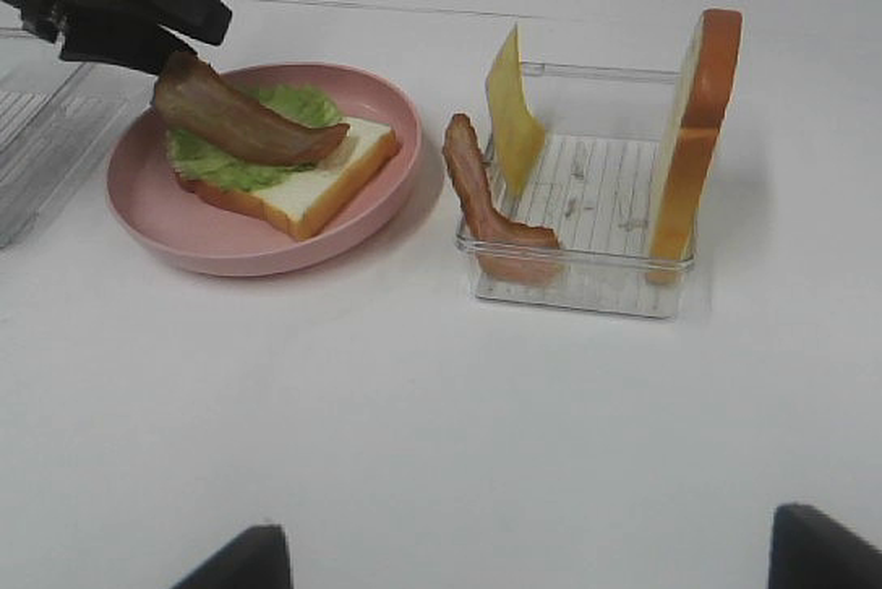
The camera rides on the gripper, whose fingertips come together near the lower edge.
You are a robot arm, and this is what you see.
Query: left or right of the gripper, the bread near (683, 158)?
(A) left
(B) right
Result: B
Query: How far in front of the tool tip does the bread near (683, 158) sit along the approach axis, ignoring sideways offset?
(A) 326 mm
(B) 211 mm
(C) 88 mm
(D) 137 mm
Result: A
